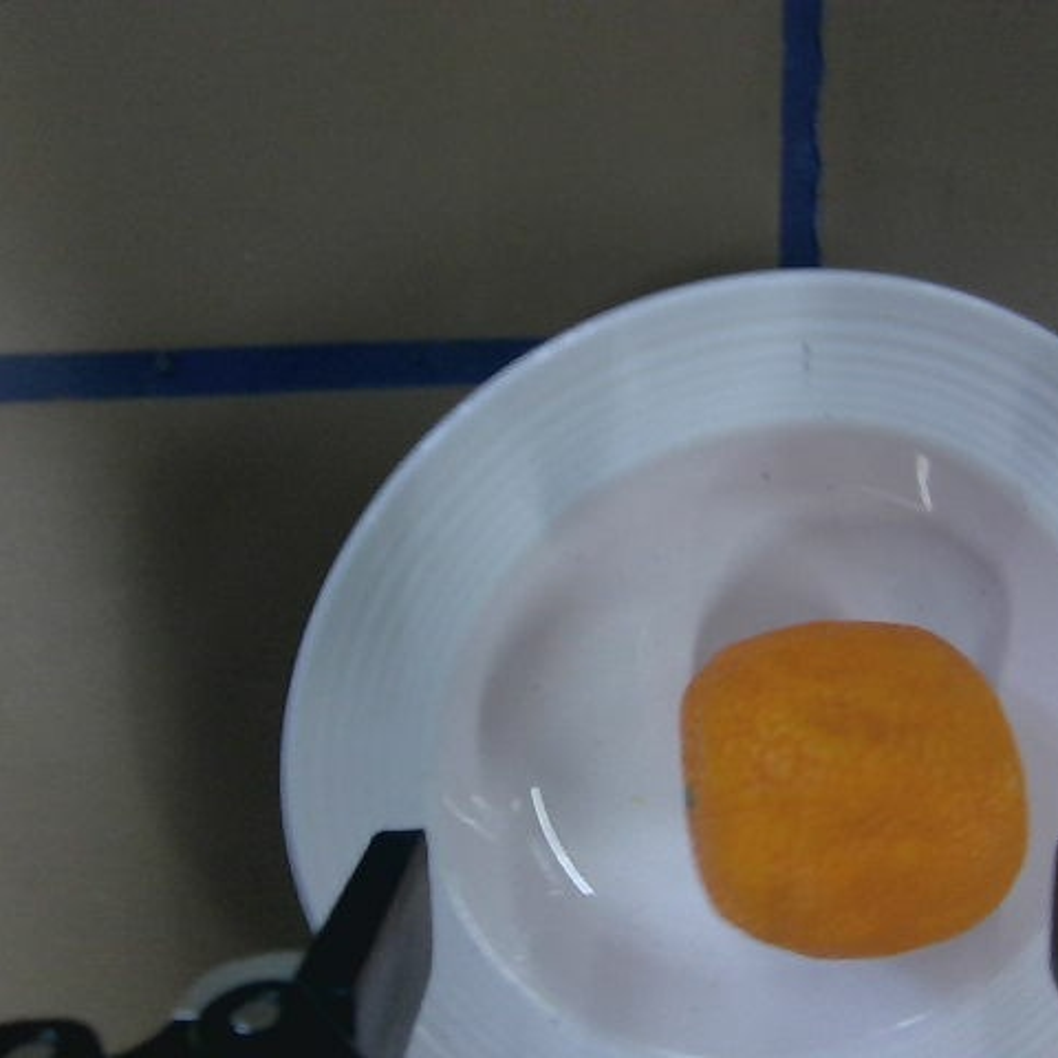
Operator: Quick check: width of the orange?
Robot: 6.7 cm
